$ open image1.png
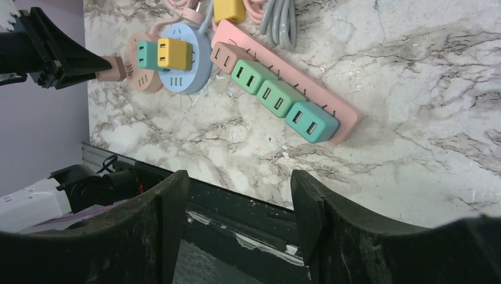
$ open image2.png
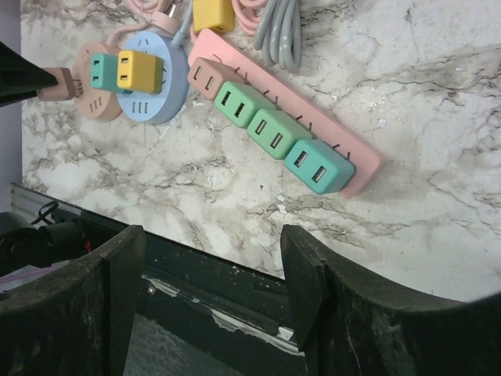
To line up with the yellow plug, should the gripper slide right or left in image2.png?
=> Left
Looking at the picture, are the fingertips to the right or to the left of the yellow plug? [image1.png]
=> Right
